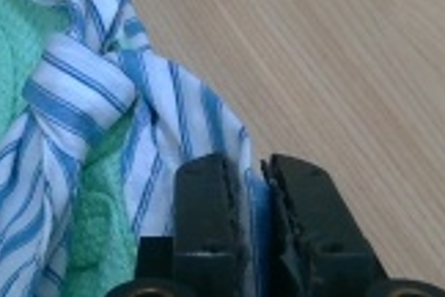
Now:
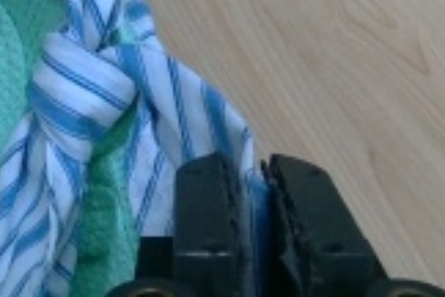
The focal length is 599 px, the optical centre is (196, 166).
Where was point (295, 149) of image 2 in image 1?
[366, 104]
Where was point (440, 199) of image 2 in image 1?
out of view
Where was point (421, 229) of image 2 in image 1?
out of view
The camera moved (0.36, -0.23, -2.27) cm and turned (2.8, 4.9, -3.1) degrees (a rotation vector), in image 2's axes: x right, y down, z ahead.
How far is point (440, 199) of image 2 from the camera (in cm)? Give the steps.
In image 1: out of view, so can't triangulate
Depth by eye ~ 22.8 cm
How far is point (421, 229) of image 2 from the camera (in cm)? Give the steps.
In image 1: out of view, so can't triangulate
Depth by eye ~ 22.0 cm
